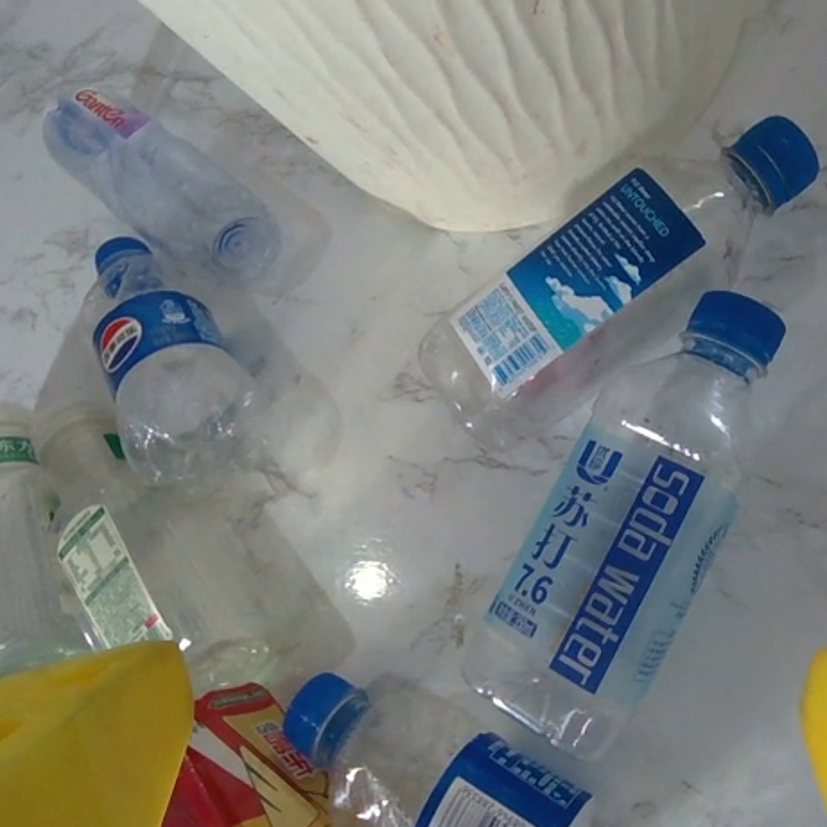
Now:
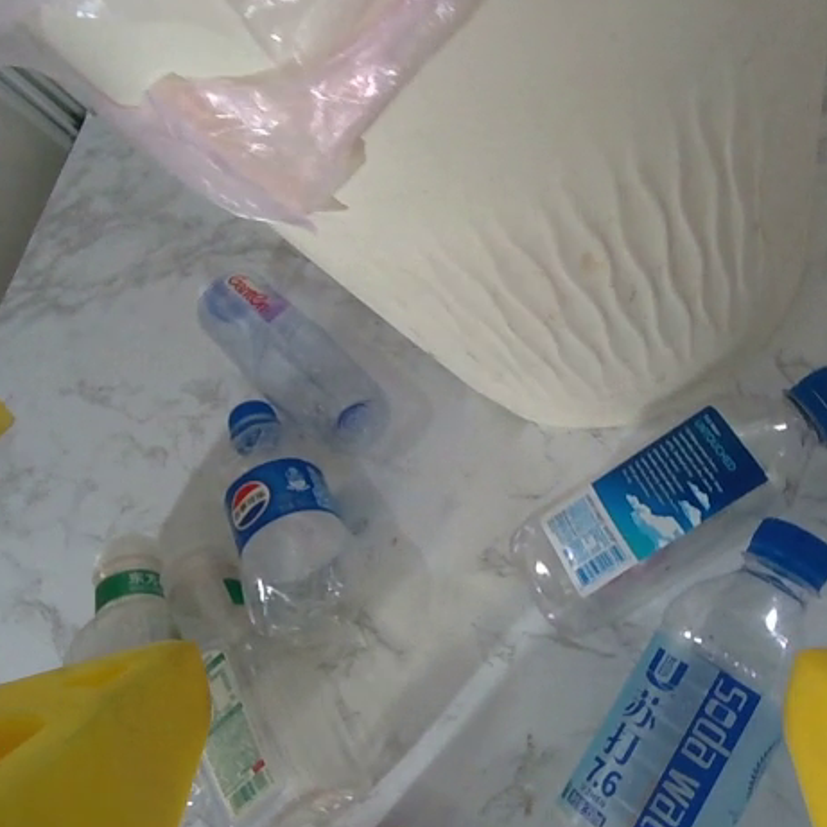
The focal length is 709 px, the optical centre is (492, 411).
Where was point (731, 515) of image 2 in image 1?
[666, 292]
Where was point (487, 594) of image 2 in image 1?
[402, 423]
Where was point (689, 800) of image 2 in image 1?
[628, 596]
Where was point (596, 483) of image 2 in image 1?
[511, 271]
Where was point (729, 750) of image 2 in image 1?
[670, 538]
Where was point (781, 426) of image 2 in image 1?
[719, 193]
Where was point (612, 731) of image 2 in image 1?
[541, 535]
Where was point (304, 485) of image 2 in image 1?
[183, 318]
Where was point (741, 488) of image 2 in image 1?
[676, 256]
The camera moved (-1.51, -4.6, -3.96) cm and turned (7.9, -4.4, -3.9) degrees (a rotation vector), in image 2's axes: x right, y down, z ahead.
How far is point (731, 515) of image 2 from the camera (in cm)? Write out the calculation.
In image 1: (666, 292)
Lens distortion: small
Without the rotation = (666, 292) rotated by (-7.9, 4.4, 3.9) degrees = (727, 403)
Disparity in y = 403 − 515 = -112 px
Pixels from centre = 403 − 411 = -8 px
Depth = (focal length × move down − pixels from centre × move ahead) ÷ disparity = (709 × (-4.6) − (-8) × (-3.96)) ÷ (-112) = (-3261.4 − 31.68) ÷ (-112) = -3293.08 ÷ (-112) = 29.4 cm
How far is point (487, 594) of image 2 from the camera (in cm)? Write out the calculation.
In image 1: (402, 423)
Lens distortion: small
Without the rotation = (402, 423) rotated by (-7.9, 4.4, 3.9) degrees = (452, 517)
Disparity in y = 517 − 594 = -77 px
Pixels from centre = 517 − 411 = 106 px
Depth = (focal length × move down − pixels from centre × move ahead) ÷ disparity = (709 × (-4.6) − 106 × (-3.96)) ÷ (-77) = (-3261.4 − (-419.76)) ÷ (-77) = -2841.64 ÷ (-77) = 36.9 cm
